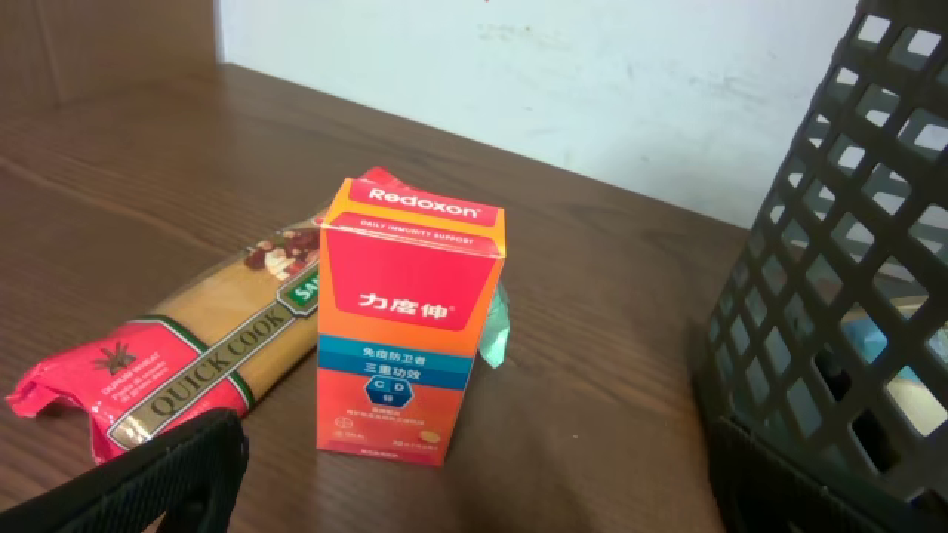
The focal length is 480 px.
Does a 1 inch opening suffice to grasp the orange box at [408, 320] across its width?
nope

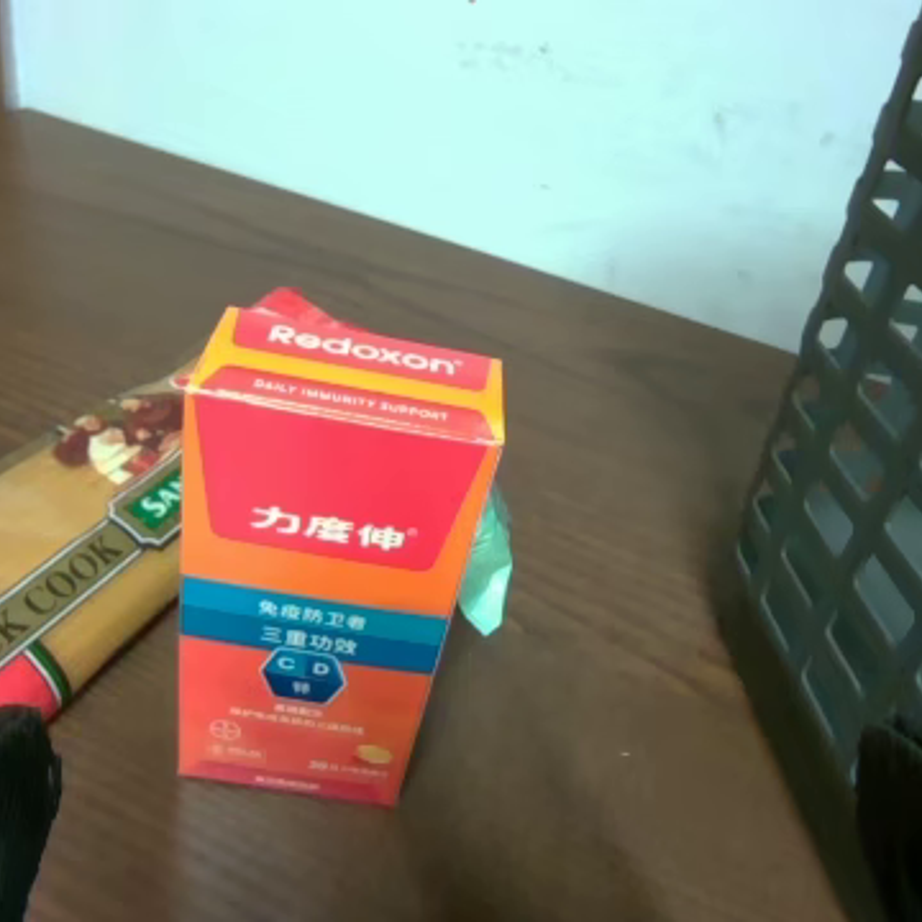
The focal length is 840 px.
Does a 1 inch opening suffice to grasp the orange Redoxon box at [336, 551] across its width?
nope

